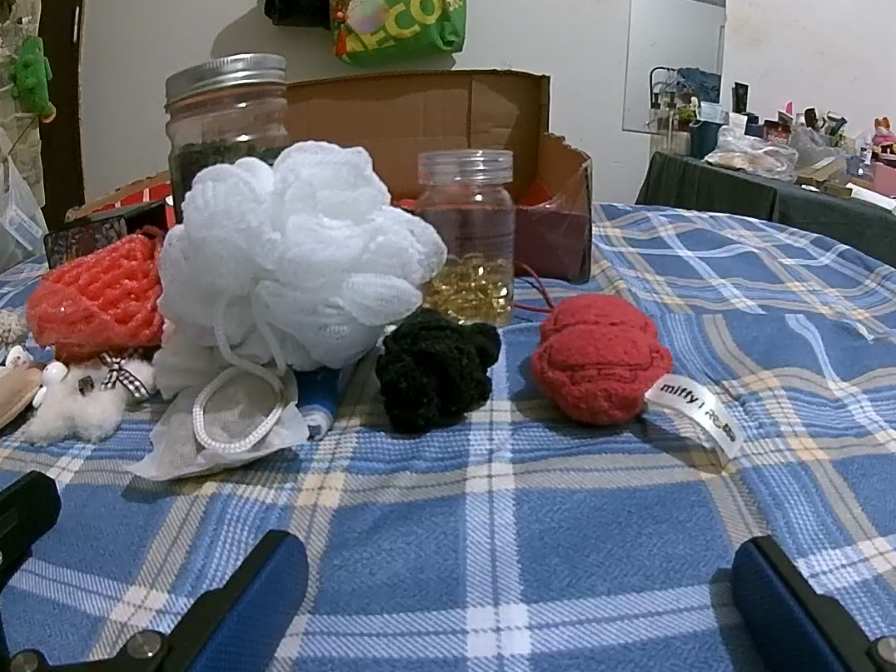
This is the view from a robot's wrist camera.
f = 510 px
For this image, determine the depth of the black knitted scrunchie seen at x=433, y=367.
5.7 in.

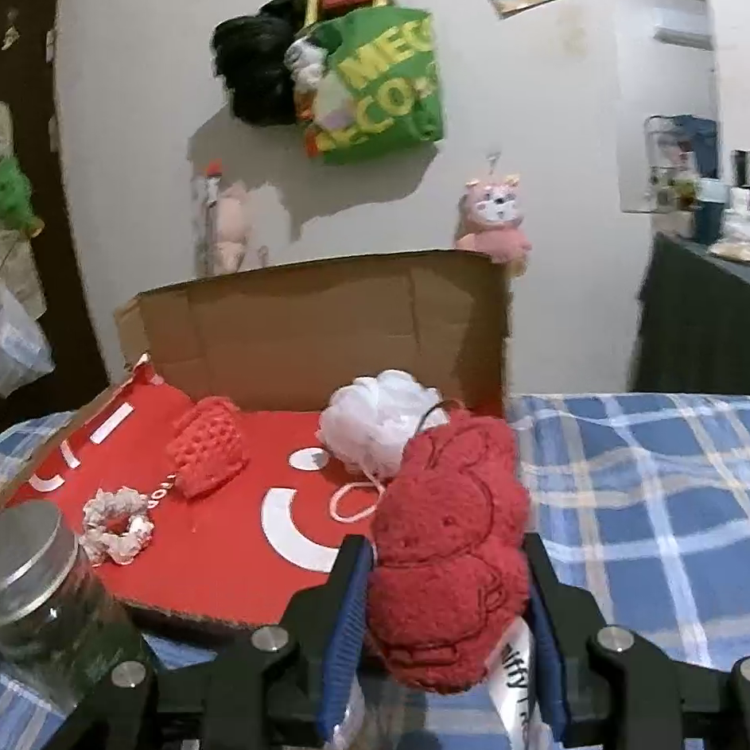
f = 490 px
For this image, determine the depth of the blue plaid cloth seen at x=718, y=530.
10.3 in.

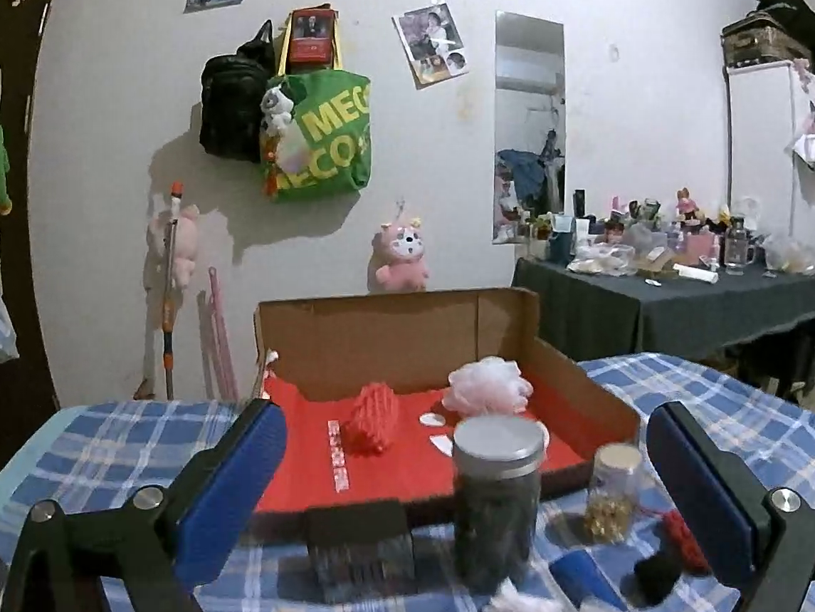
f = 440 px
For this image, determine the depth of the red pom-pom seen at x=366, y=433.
16.1 in.

